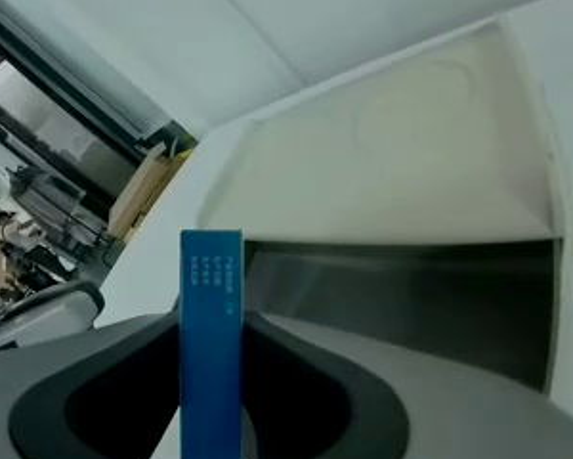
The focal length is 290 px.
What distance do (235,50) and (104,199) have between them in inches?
122.04

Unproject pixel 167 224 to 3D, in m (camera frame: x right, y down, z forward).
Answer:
(-0.230, -0.004, 0.529)

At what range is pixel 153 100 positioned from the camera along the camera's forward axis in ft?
2.22

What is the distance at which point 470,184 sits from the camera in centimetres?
12.0

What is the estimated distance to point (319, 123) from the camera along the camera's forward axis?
0.22 metres

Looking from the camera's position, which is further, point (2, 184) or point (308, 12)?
point (2, 184)

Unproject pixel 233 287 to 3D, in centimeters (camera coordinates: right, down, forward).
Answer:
(-1.8, 2.1, 10.0)

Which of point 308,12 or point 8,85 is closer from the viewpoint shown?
point 308,12

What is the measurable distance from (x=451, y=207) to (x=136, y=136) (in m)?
1.73

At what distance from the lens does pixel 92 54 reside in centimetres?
99.9

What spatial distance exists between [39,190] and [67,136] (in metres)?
0.68

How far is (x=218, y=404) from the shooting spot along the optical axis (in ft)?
0.32

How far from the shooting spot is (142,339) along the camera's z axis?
0.261 ft

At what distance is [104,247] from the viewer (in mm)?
3221

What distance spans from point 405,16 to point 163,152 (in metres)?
0.66

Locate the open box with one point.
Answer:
(417, 293)

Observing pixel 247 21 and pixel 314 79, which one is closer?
pixel 247 21

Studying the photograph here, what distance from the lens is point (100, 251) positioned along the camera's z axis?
3253mm
